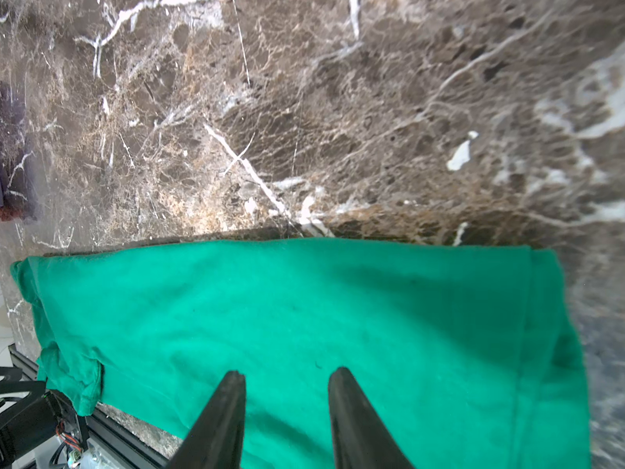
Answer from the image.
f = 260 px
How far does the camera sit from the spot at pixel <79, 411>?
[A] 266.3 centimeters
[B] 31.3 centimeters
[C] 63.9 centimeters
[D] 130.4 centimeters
[B]
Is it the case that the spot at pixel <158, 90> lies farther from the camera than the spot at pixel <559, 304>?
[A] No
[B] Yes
[B]
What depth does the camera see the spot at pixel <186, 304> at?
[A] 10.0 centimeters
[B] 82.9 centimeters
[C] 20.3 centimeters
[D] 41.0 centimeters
[C]
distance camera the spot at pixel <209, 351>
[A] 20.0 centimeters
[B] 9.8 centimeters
[A]
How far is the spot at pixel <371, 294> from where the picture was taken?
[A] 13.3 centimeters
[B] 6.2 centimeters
[A]
